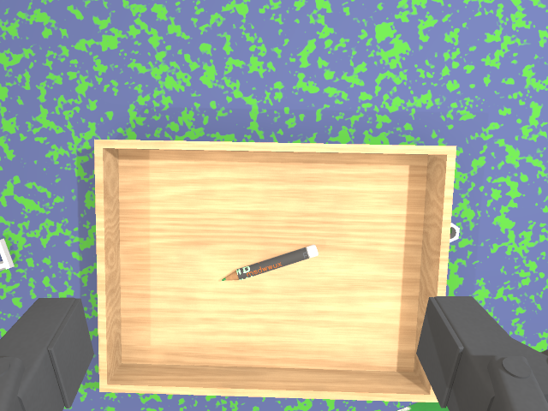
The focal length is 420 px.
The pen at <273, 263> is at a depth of 0.37 meters.
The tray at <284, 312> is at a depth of 0.38 meters.
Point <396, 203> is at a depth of 0.38 meters.
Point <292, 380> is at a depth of 0.37 meters.
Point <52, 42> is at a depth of 0.35 meters.
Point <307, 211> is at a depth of 0.37 meters.
